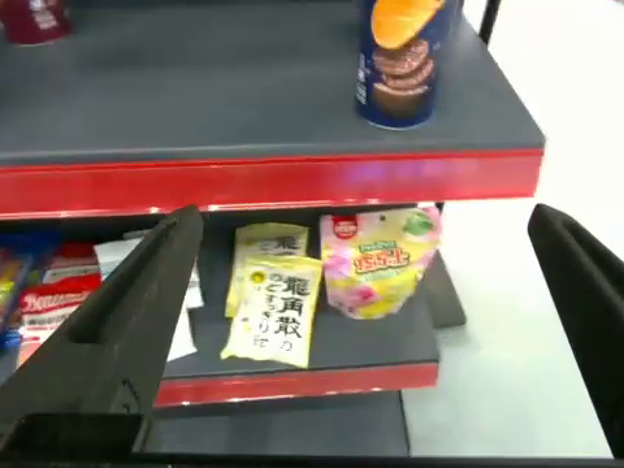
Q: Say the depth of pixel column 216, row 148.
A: About 327 millimetres.
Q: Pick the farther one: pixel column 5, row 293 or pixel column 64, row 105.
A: Pixel column 5, row 293.
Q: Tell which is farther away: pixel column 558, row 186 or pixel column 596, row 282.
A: Pixel column 558, row 186.
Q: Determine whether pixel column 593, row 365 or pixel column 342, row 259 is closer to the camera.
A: Pixel column 593, row 365.
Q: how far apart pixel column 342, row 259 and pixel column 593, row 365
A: About 530 millimetres.
